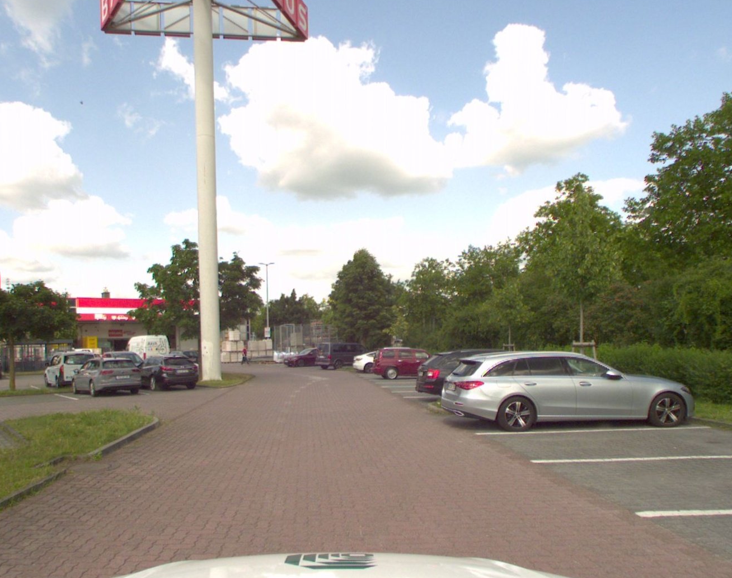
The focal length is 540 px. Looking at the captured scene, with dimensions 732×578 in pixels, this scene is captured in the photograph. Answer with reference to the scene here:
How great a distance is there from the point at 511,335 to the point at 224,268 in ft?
50.7

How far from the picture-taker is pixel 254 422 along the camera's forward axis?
11328 millimetres

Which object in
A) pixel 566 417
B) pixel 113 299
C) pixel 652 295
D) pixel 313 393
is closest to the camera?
pixel 566 417

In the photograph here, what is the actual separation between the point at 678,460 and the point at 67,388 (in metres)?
23.8

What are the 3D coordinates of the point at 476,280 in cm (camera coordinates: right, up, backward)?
(1129, 74, -5876)

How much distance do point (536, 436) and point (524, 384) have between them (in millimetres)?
1002

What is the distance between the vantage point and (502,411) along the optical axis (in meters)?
9.99

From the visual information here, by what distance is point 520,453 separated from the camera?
7921mm

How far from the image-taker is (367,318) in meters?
48.2

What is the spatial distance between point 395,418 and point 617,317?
49.1 ft

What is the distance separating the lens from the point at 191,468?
6775 millimetres

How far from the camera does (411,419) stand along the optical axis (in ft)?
38.0

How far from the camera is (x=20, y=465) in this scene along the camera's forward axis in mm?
6353

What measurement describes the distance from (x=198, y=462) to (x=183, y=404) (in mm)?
8845

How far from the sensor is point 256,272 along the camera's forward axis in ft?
94.4

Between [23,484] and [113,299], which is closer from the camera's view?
[23,484]

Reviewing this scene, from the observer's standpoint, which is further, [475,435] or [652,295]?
[652,295]

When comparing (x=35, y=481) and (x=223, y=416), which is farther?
(x=223, y=416)

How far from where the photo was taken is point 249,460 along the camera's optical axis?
720 centimetres

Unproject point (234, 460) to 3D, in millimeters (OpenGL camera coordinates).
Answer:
(-1880, -2400, -7334)

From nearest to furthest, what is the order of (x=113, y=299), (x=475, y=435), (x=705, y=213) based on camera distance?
(x=475, y=435) → (x=705, y=213) → (x=113, y=299)

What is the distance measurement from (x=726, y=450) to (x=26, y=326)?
22.9 meters

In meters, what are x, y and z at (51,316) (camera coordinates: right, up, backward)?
(-12.99, -1.12, -21.30)
